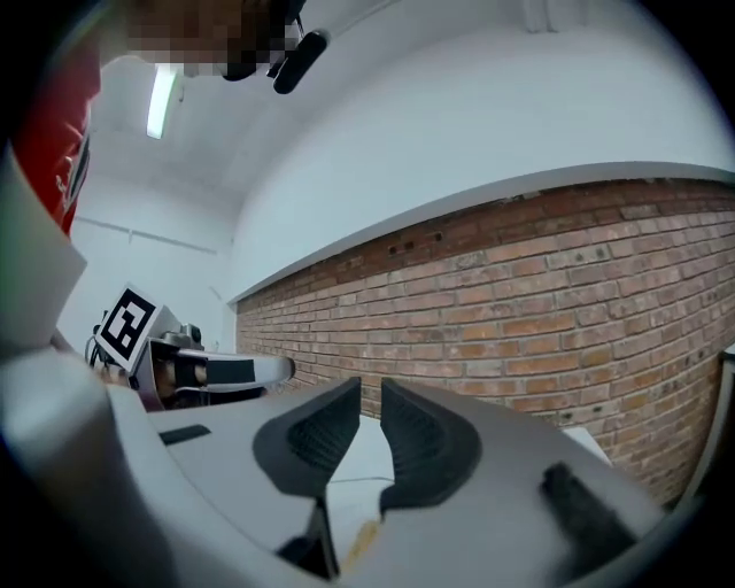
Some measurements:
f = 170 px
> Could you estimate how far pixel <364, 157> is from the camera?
about 722mm
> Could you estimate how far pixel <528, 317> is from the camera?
about 414mm
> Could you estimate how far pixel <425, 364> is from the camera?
about 576mm
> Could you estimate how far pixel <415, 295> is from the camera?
about 642mm
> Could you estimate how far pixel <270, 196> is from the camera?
about 1425mm
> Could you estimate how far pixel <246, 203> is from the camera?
about 2094mm
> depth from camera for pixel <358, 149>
about 759mm
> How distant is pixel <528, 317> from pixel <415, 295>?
about 387mm
